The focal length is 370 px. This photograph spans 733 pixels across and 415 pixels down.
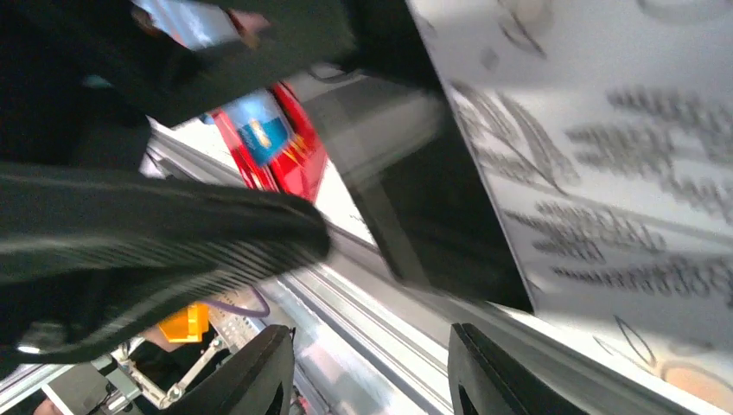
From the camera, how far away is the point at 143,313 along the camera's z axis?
70 millimetres

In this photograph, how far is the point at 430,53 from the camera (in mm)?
66

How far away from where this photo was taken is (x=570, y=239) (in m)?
0.07

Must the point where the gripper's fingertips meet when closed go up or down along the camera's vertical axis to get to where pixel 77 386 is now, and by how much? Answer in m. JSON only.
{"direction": "down", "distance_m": 0.342}

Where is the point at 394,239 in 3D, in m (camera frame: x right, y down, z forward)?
(0.008, 0.009, 0.114)

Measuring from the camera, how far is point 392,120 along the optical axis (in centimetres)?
8.4

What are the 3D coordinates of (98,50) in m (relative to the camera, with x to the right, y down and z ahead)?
(-0.064, -0.038, 0.087)

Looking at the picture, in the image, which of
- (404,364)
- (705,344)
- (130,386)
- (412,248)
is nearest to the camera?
(705,344)

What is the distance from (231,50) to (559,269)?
0.284ft

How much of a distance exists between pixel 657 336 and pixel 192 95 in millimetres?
114

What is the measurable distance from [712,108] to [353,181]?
0.275 ft

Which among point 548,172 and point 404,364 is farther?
point 404,364

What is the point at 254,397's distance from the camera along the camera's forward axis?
0.222 ft

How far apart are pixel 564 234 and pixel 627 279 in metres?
0.01

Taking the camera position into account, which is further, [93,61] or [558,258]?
[93,61]

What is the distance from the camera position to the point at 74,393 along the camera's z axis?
0.79 meters

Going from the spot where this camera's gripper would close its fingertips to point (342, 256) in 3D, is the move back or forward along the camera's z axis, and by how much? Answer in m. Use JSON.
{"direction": "forward", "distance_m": 0.076}

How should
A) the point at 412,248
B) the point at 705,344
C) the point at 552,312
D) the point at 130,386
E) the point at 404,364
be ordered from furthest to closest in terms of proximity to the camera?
the point at 130,386
the point at 404,364
the point at 412,248
the point at 552,312
the point at 705,344

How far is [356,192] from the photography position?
11.5 centimetres

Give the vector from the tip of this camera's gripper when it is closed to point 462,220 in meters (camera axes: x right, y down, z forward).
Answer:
(0.020, -0.032, -0.010)

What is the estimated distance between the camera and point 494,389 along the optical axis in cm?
6.3

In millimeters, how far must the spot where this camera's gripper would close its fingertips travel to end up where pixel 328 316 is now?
148

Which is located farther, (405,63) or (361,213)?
(361,213)

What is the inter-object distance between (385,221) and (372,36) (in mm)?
54

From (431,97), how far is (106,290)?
0.08m

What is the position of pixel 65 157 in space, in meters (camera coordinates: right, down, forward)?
(-0.076, -0.013, 0.092)

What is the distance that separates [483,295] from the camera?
95mm
